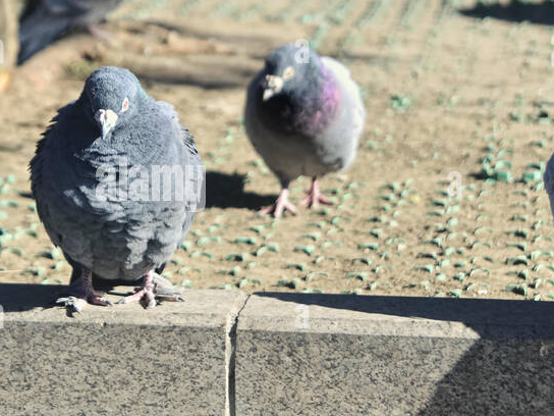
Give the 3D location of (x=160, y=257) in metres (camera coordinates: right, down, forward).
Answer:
(-0.37, 0.15, 4.29)

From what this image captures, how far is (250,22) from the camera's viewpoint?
9155 mm

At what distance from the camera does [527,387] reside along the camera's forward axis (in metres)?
4.11

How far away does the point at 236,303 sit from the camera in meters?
4.34

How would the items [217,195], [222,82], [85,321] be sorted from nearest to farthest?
1. [85,321]
2. [217,195]
3. [222,82]

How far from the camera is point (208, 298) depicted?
4.40m

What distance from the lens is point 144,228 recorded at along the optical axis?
412 cm

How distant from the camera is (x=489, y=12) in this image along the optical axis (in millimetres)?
9414

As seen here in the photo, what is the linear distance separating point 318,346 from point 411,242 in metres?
1.53

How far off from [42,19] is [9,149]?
1.54m

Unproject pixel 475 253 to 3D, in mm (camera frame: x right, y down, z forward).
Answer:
(770, 178, 5451)

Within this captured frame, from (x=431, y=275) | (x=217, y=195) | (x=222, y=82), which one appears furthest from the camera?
(x=222, y=82)

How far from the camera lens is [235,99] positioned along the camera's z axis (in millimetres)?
7582

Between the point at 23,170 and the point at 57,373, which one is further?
the point at 23,170

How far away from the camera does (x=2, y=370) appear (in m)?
4.19

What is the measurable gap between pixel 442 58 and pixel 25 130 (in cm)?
270

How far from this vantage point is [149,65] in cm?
795

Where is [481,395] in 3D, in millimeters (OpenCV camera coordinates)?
(601, 554, 4122)

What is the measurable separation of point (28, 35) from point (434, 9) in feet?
10.0

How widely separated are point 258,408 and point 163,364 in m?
0.32

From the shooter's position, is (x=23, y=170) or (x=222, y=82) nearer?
(x=23, y=170)

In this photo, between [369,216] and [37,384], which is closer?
[37,384]

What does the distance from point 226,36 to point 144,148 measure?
4754 mm
